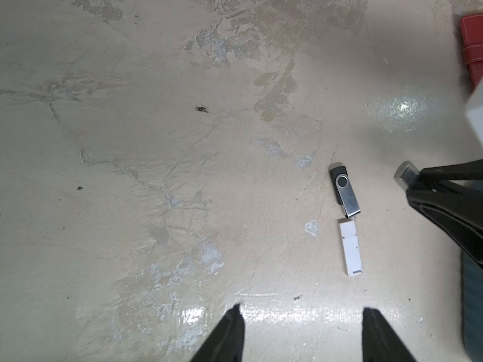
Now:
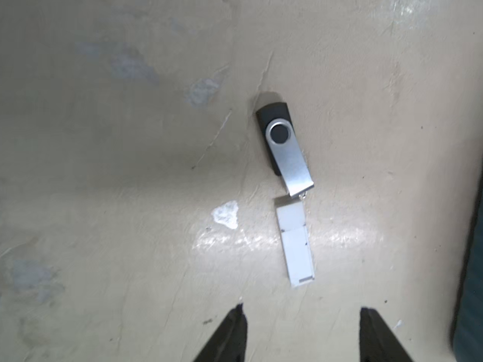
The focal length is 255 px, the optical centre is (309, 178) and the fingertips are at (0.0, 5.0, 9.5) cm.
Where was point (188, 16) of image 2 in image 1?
[300, 128]
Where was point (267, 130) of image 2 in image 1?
[336, 180]
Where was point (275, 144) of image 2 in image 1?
[340, 187]
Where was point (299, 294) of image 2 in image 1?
[352, 285]
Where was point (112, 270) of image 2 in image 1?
[250, 256]
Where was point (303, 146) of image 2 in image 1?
[353, 189]
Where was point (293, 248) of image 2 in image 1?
[348, 250]
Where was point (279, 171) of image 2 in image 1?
[342, 202]
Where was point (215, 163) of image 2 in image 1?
[307, 197]
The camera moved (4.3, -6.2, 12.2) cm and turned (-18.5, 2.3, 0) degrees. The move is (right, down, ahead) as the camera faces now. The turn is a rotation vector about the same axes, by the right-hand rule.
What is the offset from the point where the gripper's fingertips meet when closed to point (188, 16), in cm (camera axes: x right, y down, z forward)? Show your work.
Same point in image 1: (300, 128)
Lens distortion: small
Without the rotation = (300, 128) rotated by (18.5, -2.3, 0) degrees = (288, 33)
Shift in x = 288 − 188 = 100 px
Pixels from centre = 288 − 309 = -21 px
Depth = (focal length × move right − pixels from centre × move ahead) / shift = (255 × 4.3 − (-21) × 12.2) / 100 = (1096.5 − (-256.2)) / 100 = 1352.7 / 100 = 13.5 cm
Right of the camera ≈ -6.5 cm
Down from the camera ≈ -8.0 cm
From the fingertips = (right, down, depth) − fingertips = (-6.5, -8.0, 13.5) − (0.0, 5.0, 9.5) = (-6.5, -13.0, 4.0) cm
Is that point where the fingertips would close? no
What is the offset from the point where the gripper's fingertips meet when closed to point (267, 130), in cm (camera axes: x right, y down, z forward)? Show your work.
Same point in image 1: (336, 180)
Lens distortion: small
Without the rotation = (336, 180) rotated by (18.5, -2.3, 0) degrees = (327, 95)
Shift in x = 327 − 267 = 60 px
Pixels from centre = 327 − 309 = 18 px
Depth = (focal length × move right − pixels from centre × move ahead) / shift = (255 × 4.3 − 18 × 12.2) / 60 = (1096.5 − 219.6) / 60 = 876.9 / 60 = 14.6 cm
Right of the camera ≈ -2.5 cm
Down from the camera ≈ -2.6 cm
From the fingertips = (right, down, depth) − fingertips = (-2.5, -2.6, 14.6) − (0.0, 5.0, 9.5) = (-2.5, -7.6, 5.1) cm
Is that point where the fingertips would close? no
